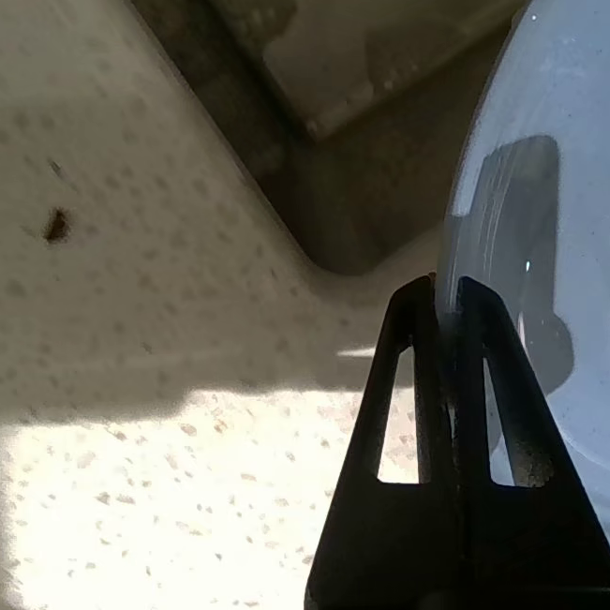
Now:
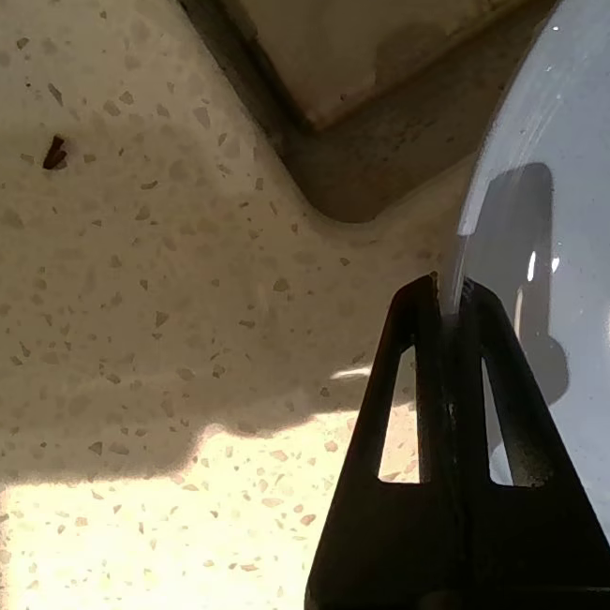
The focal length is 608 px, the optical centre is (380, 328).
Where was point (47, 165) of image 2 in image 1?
[49, 236]
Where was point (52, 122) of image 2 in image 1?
[53, 195]
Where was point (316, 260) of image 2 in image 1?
[315, 321]
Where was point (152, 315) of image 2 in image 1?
[155, 376]
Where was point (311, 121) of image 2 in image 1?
[311, 131]
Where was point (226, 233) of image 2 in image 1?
[226, 298]
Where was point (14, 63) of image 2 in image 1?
[14, 139]
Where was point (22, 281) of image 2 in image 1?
[27, 347]
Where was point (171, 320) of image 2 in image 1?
[173, 381]
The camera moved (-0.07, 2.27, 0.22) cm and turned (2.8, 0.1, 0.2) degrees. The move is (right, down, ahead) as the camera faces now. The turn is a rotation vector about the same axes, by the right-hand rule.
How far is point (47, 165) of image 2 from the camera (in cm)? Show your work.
Match in image 1: (49, 236)
Lens distortion: small
Without the rotation = (49, 236) rotated by (-2.8, -0.1, -0.2) degrees = (49, 267)
Shift in y = 267 - 165 = 102 px
Pixels from centre = 267 - 328 = -61 px
Depth = (focal length * move down - pixels from centre * move ahead) / shift = (608 * 2.27 - (-61) * 0.22) / 102 = (1380.16 - (-13.42)) / 102 = 1393.58 / 102 = 13.7 cm
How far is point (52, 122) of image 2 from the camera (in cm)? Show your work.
Match in image 1: (53, 195)
Lens distortion: small
Without the rotation = (53, 195) rotated by (-2.8, -0.1, -0.2) degrees = (54, 227)
Shift in y = 227 - 122 = 105 px
Pixels from centre = 227 - 328 = -101 px
Depth = (focal length * move down - pixels from centre * move ahead) / shift = (608 * 2.27 - (-101) * 0.22) / 105 = (1380.16 - (-22.22)) / 105 = 1402.38 / 105 = 13.4 cm
